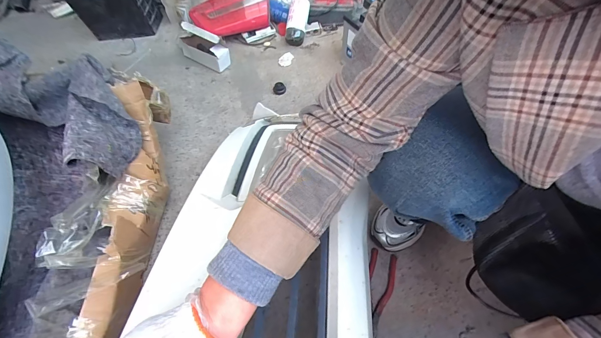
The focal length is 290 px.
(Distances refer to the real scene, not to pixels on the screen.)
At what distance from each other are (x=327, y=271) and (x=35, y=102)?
2.212 feet

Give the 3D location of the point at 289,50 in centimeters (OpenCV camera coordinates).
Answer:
(-3.7, -41.9, 103.6)

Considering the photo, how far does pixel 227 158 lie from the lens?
1.876 ft

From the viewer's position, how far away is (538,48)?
0.521 feet

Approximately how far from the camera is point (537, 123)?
188mm

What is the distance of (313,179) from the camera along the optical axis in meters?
0.279

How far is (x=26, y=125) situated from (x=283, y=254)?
2.393ft

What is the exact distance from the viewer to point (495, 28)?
16.9 centimetres

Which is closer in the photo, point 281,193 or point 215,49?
point 281,193

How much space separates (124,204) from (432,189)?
0.550 metres

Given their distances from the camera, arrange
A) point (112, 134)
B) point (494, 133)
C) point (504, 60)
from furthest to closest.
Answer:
point (112, 134) > point (494, 133) > point (504, 60)

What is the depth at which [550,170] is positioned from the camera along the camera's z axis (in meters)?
0.209

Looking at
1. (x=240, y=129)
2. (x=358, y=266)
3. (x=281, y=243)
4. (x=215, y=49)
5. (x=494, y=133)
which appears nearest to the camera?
(x=494, y=133)

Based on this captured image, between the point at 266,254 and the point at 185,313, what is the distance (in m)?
0.086

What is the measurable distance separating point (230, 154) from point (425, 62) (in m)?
0.441

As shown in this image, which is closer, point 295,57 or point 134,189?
point 134,189

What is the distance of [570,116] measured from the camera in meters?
0.171

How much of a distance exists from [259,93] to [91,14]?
67.3cm

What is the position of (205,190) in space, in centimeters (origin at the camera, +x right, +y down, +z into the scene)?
(-15.8, 3.7, 48.9)

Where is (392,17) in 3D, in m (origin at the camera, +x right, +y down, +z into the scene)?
(0.067, -0.111, 0.216)

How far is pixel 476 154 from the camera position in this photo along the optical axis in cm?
27.0

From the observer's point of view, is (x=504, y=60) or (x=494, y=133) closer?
(x=504, y=60)

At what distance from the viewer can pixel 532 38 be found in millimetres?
157
